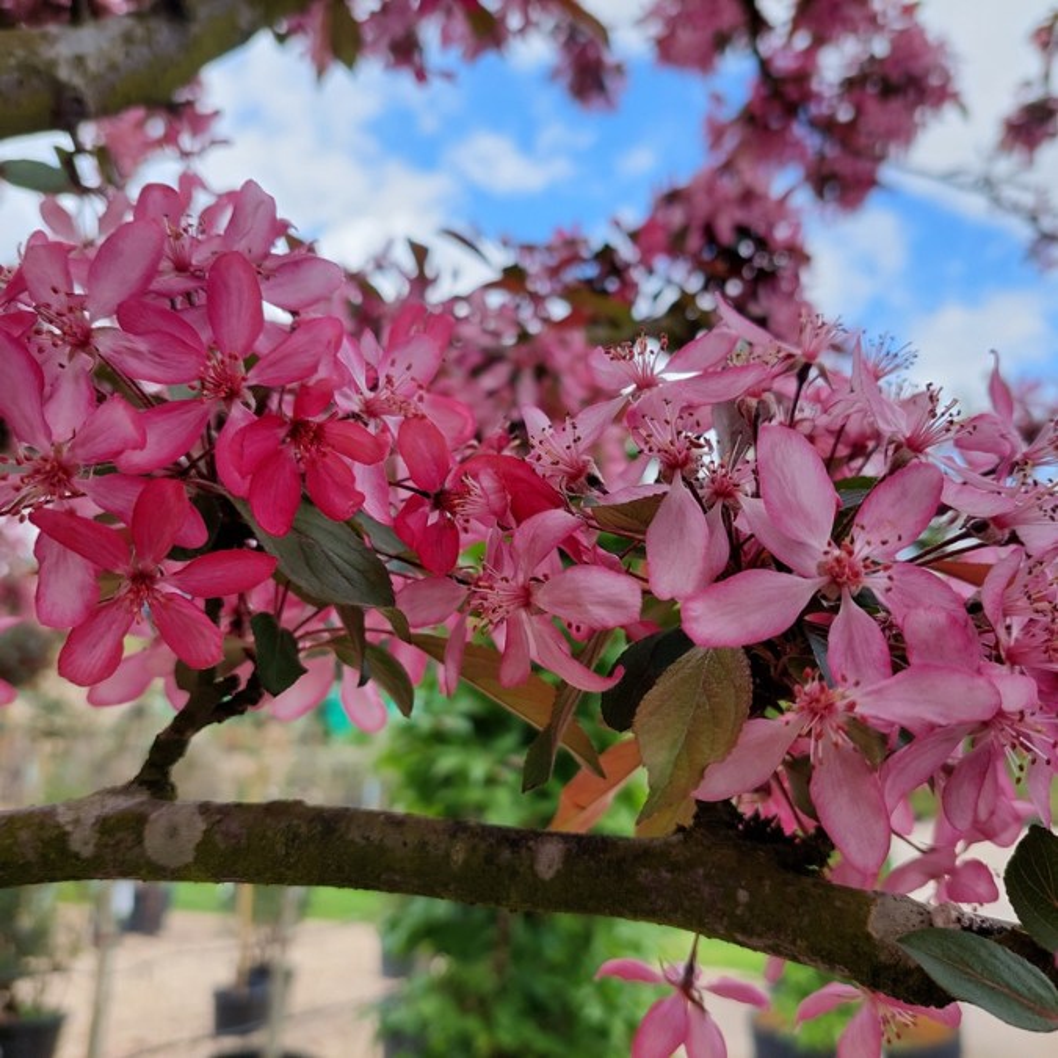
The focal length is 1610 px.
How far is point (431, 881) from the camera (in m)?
0.272
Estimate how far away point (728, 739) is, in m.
0.242
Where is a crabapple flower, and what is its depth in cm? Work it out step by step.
Position in the image: (815, 550)
Edges: (684, 610), (941, 488)
Size in the image = √((941 − 684)² + (610 − 488)²) = 284 px
Actual size ≈ 4.3 cm
Depth = focal length × actual size ÷ size in the image = 1610 × 4.3 ÷ 284 = 24.4 cm
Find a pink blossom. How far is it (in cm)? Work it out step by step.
Position in the image: (146, 585)
Edges: (46, 594), (271, 557)
Size in the image = √((271 − 46)² + (594 − 557)²) = 228 px
Actual size ≈ 3.6 cm
Depth = focal length × actual size ÷ size in the image = 1610 × 3.6 ÷ 228 = 25.4 cm
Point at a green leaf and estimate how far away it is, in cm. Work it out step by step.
Position in the image: (511, 698)
Edges: (417, 632), (597, 756)
Size in the image = √((597 − 417)² + (756 − 632)²) = 219 px
Actual size ≈ 4.1 cm
Depth = focal length × actual size ÷ size in the image = 1610 × 4.1 ÷ 219 = 30.1 cm
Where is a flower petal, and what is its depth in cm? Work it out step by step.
Position in the image: (746, 607)
Edges: (684, 626), (825, 582)
Size in the image = √((825 − 684)² + (626 − 582)²) = 148 px
Actual size ≈ 2.2 cm
Depth = focal length × actual size ÷ size in the image = 1610 × 2.2 ÷ 148 = 23.9 cm
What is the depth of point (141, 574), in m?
0.256
